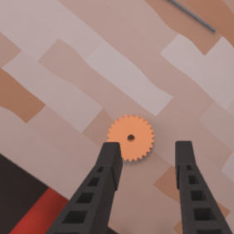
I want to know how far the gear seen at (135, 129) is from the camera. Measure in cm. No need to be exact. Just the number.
24

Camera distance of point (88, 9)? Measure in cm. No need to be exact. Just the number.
24

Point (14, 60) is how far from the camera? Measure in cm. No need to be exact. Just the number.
25

